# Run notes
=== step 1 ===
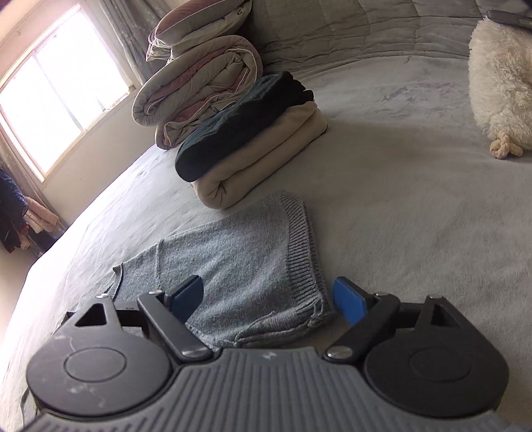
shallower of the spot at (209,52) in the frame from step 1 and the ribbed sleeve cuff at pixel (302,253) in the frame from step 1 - the ribbed sleeve cuff at pixel (302,253) in the frame from step 1
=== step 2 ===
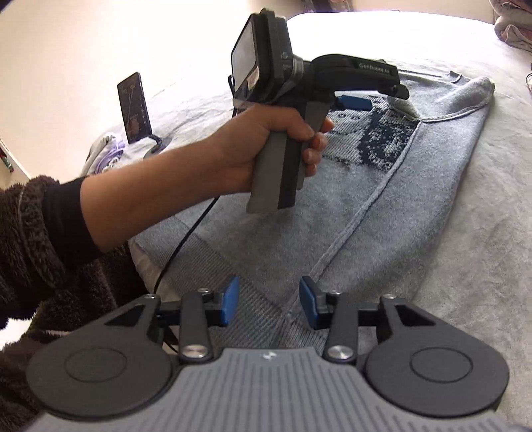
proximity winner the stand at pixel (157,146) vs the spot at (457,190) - the spot at (457,190)
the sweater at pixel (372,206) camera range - 207 millimeters
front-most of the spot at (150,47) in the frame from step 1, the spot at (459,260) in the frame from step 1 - the spot at (459,260) in the frame from step 1
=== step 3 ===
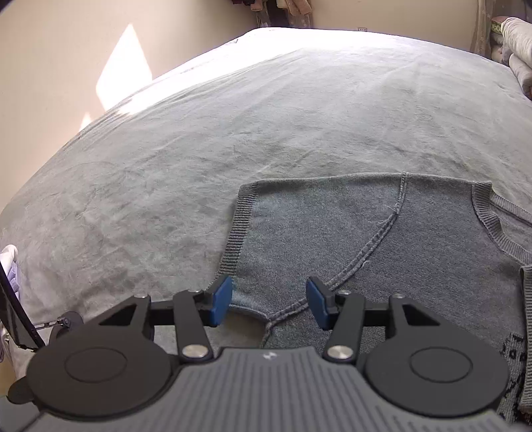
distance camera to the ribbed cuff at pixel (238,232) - 242 millimeters
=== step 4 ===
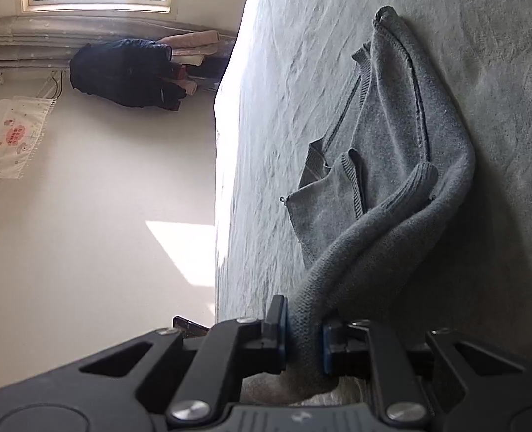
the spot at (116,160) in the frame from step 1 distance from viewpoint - 2008 millimeters
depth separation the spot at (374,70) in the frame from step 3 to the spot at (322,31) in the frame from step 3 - 510 millimeters
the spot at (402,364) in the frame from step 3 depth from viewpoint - 48 millimeters
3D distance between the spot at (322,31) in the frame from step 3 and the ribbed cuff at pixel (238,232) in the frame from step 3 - 1304 millimeters
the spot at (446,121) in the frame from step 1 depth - 192 millimeters
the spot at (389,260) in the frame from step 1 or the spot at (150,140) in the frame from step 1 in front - the spot at (389,260) in the frame from step 1
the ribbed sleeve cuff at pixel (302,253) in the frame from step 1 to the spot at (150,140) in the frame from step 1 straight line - 2355 millimeters
